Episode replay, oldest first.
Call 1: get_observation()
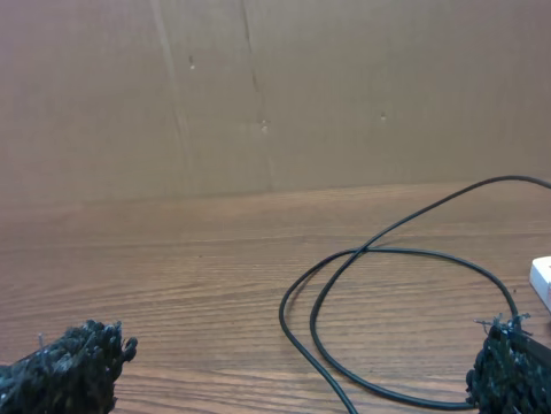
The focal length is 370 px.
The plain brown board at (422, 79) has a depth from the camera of 0.537m.
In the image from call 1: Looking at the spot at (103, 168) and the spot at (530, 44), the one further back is the spot at (103, 168).
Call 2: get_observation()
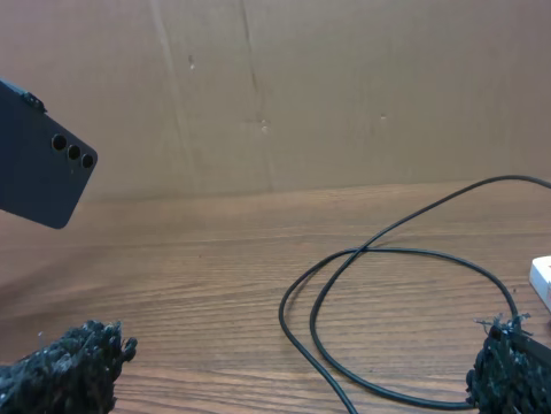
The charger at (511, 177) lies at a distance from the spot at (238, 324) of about 0.474m.
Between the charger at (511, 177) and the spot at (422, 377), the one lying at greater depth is the charger at (511, 177).
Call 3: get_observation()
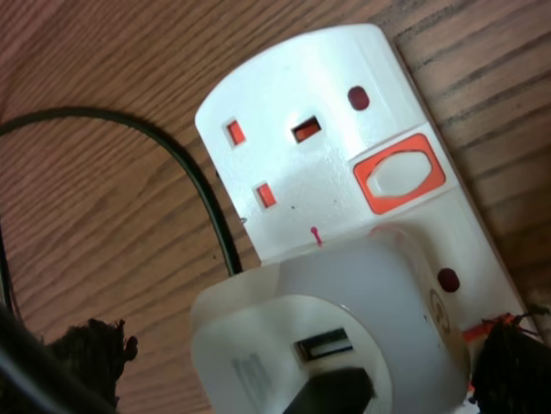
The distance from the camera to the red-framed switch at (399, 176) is 0.098m.
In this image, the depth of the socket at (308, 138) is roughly 0.107m.
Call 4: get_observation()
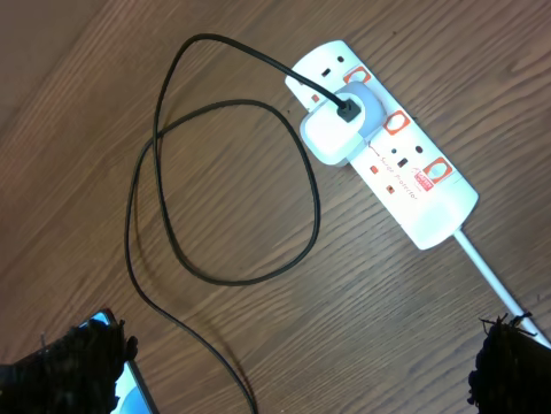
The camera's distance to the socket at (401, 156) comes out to 0.308m.
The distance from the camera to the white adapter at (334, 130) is 0.301m.
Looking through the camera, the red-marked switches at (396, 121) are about 0.312m away.
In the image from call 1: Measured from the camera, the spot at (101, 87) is 0.655m away.
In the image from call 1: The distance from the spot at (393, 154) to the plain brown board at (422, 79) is 0.121m.
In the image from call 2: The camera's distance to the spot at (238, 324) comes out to 0.375m.
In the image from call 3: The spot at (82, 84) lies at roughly 0.186m from the camera.
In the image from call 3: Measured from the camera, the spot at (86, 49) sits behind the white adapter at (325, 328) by 0.103m.
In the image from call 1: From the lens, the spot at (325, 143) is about 0.609m away.
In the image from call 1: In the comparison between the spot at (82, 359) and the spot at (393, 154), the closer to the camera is the spot at (82, 359).
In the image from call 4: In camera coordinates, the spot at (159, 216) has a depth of 0.446m.
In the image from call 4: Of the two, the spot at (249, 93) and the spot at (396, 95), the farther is the spot at (249, 93).
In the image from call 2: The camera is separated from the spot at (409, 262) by 0.416m.
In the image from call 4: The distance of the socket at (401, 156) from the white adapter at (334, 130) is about 0.062m.
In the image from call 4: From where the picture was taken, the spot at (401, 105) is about 0.333m away.
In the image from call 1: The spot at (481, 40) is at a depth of 0.498m.
